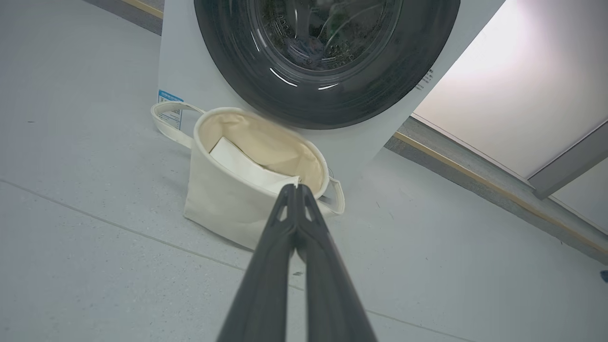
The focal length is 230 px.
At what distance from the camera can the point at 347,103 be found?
530 millimetres

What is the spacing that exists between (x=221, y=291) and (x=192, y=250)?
10.8cm

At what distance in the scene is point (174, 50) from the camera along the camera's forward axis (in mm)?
526

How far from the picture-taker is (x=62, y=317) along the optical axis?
0.337 m

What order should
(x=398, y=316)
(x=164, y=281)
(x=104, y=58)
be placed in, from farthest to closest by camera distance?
(x=104, y=58) > (x=398, y=316) > (x=164, y=281)

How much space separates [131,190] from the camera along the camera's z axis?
53.5 centimetres

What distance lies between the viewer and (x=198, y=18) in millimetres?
455

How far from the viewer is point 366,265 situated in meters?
0.678

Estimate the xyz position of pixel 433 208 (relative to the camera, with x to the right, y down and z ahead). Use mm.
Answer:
(624, 198, 1105)

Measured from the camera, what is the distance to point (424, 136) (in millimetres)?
1428

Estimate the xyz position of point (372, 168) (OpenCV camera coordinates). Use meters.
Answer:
(0.333, 0.010, 1.112)

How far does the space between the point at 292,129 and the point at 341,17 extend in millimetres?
277

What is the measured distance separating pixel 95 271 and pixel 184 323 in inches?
7.17

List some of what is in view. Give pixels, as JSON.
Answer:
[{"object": "pale wall panel", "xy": [513, 85]}]

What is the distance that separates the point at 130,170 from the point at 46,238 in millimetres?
211

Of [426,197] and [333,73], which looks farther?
[426,197]

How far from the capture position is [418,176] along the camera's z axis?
1.282m

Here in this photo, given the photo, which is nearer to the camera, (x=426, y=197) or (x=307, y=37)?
(x=307, y=37)
